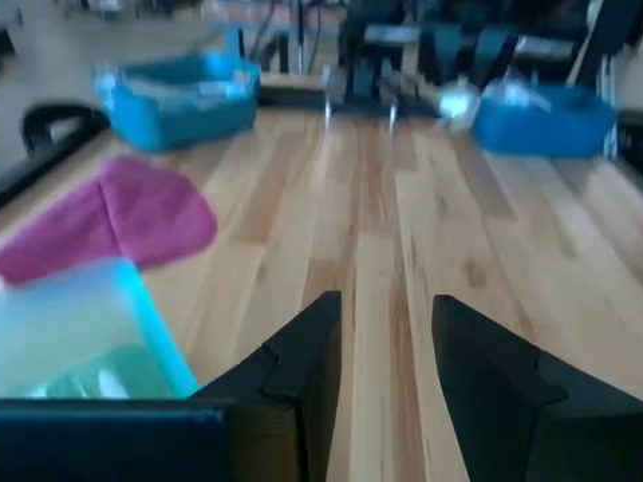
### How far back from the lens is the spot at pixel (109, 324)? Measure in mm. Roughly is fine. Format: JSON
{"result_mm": 313}

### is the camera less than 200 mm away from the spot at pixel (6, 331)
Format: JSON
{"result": false}

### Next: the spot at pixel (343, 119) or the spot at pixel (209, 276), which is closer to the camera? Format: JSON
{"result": "spot at pixel (209, 276)"}

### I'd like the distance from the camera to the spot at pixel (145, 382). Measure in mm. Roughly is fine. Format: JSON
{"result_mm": 295}

